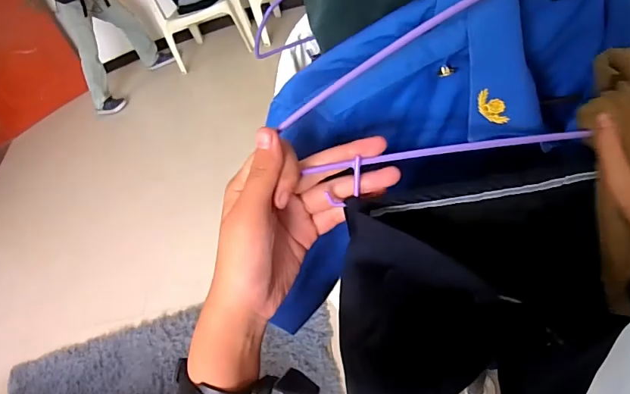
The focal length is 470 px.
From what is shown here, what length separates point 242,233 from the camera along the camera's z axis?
277mm

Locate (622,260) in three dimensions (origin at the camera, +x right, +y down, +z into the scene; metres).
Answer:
(0.271, 0.040, 0.346)

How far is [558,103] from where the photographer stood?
1.233 feet

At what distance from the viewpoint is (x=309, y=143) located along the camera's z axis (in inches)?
13.83

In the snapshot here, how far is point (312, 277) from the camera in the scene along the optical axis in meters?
0.447

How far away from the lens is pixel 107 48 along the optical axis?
9.393ft

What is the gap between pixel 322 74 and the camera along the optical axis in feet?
1.148

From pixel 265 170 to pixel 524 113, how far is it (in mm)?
194

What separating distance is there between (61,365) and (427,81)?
2018mm

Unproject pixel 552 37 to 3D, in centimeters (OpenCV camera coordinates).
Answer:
(18.1, -14.0, 32.6)

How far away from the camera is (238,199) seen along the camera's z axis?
0.282 meters

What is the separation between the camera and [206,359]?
0.296m

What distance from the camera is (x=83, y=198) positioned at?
8.152ft

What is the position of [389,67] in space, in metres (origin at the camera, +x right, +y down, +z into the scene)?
(0.050, -0.094, 0.320)
